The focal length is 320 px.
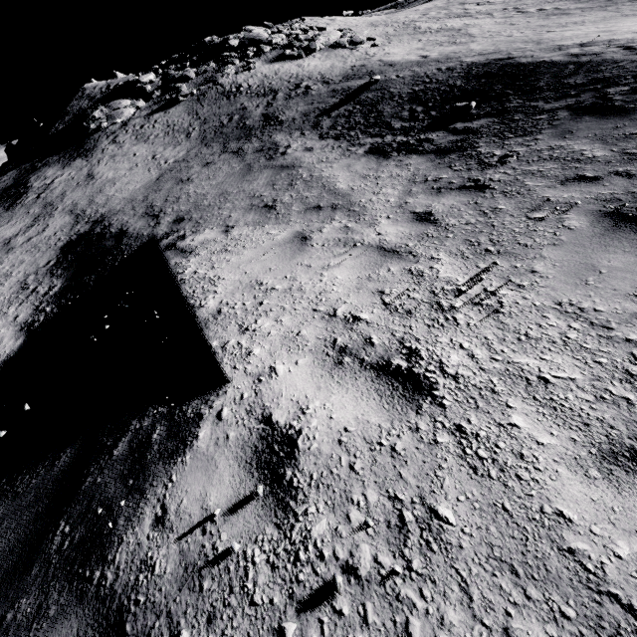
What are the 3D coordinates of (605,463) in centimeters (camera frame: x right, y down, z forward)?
(149, 75, 165)

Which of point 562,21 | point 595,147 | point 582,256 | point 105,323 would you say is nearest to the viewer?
point 582,256

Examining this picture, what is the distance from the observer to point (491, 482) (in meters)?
1.68

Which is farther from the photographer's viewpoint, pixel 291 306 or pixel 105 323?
pixel 105 323

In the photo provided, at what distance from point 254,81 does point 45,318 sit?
16.3m

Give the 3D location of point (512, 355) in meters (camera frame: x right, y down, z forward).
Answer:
(1.43, 0.28, 2.35)

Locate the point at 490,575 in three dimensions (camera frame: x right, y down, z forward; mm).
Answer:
(761, 1140, 1411)

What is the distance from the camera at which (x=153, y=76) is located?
2052cm

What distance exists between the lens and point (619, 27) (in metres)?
10.4

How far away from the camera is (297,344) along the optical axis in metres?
2.86

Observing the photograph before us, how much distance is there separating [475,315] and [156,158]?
1468 centimetres

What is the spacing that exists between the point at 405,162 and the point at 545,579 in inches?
282

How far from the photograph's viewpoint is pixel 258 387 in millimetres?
2494

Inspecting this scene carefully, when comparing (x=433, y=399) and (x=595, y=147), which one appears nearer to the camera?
(x=433, y=399)

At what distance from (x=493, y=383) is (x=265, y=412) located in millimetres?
1600

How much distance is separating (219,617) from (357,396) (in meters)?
1.37

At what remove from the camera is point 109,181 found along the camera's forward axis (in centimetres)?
1237

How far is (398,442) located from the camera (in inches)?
76.3

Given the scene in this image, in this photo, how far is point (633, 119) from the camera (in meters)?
4.95

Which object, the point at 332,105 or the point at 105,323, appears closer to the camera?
the point at 105,323

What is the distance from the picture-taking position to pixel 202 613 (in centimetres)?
153

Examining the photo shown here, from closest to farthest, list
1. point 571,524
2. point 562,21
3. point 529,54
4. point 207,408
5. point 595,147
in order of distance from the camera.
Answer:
point 571,524 < point 207,408 < point 595,147 < point 529,54 < point 562,21

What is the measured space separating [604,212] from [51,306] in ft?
34.4
